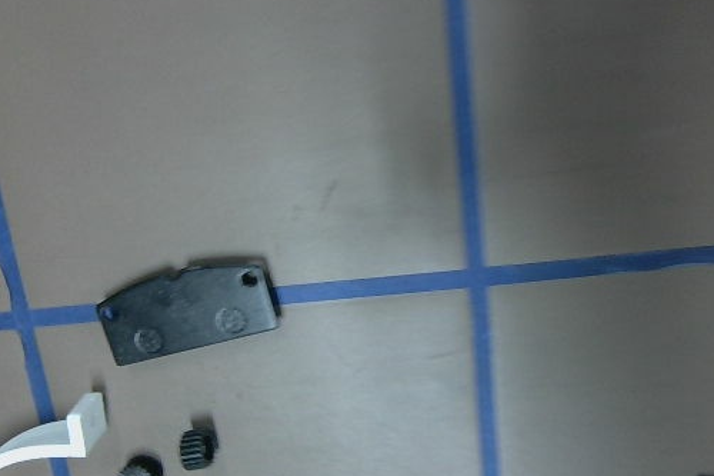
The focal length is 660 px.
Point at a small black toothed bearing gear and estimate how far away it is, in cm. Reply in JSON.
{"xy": [199, 442], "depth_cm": 34.9}
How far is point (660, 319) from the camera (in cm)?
34.2
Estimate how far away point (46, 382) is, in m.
0.36
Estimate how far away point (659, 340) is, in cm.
34.5
